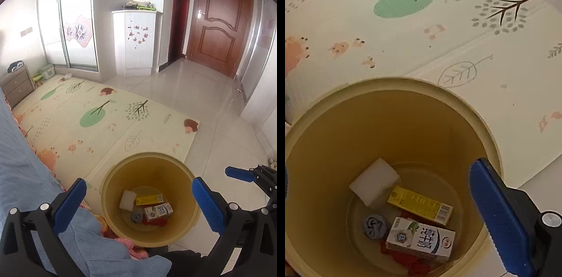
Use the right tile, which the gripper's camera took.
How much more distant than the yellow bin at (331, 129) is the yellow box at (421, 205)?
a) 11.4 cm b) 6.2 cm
a

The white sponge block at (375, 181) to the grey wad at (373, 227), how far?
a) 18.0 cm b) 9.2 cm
b

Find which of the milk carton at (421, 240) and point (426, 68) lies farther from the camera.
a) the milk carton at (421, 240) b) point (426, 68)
b

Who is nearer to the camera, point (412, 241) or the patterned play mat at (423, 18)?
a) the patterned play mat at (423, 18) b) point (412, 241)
b

